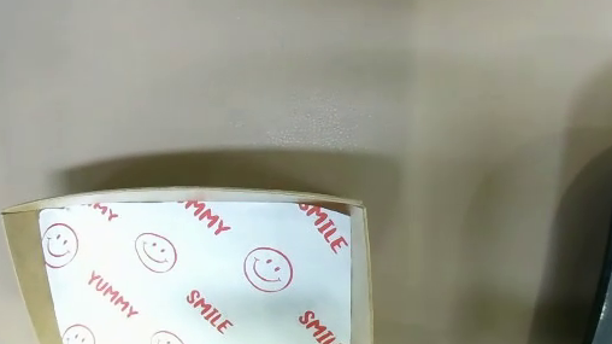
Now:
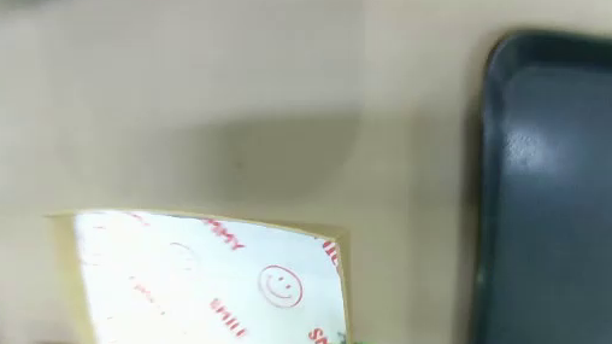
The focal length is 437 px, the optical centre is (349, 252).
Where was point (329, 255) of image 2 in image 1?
moved
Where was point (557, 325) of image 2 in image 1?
out of view
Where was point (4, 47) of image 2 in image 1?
out of view
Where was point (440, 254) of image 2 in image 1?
out of view
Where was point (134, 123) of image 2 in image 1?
[19, 185]
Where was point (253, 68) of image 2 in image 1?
[183, 102]
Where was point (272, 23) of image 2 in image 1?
[218, 17]
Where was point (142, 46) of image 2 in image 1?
[22, 63]
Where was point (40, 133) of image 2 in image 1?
out of view
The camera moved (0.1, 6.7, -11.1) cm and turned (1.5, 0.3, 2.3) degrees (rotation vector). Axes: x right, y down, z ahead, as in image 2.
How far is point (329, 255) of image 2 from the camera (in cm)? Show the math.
Match in image 1: it moved, so can't triangulate
Depth by eye: about 13.8 cm
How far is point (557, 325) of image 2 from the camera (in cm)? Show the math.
Match in image 1: out of view, so can't triangulate
Depth by eye: about 28.4 cm
